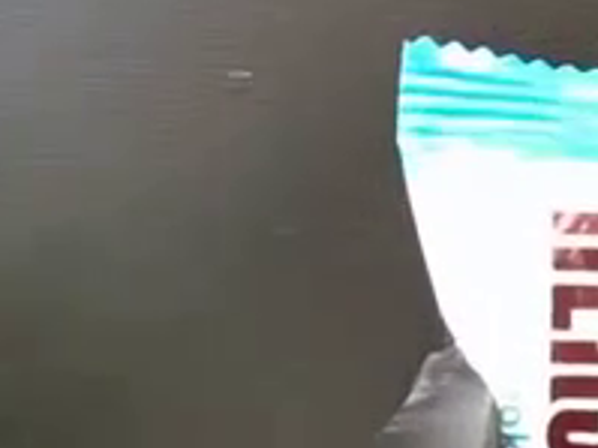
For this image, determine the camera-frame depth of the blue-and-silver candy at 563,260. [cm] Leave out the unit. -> 8.9
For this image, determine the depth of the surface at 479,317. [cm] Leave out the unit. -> 9.4
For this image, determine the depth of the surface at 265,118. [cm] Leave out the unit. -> 11.9
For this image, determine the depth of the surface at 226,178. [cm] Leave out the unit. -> 12.3
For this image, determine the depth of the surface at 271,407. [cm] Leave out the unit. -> 13.0
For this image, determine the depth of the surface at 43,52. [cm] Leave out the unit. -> 12.5
